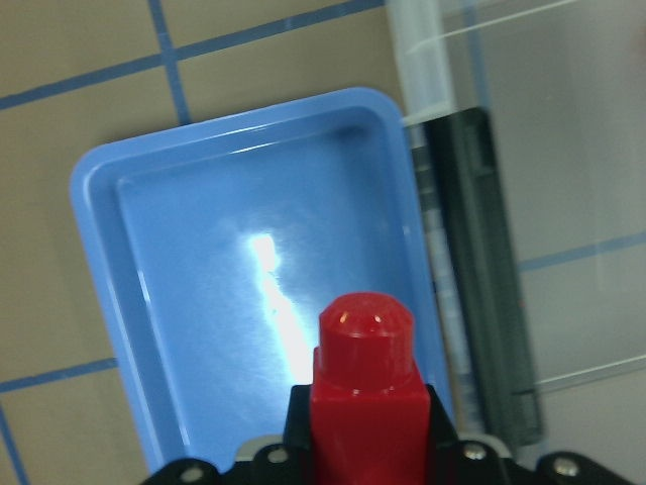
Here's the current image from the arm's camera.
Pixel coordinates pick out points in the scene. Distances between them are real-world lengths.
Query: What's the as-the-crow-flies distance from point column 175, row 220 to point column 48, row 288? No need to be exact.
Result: My estimate is 13 centimeters.
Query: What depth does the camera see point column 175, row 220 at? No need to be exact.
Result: Close to 40 centimeters.
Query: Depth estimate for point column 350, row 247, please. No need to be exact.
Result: It's 40 centimeters away.
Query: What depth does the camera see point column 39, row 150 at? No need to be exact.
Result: The depth is 39 centimeters.
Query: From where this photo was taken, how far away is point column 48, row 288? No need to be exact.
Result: That's 41 centimeters.
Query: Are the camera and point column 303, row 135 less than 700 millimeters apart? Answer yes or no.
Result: Yes
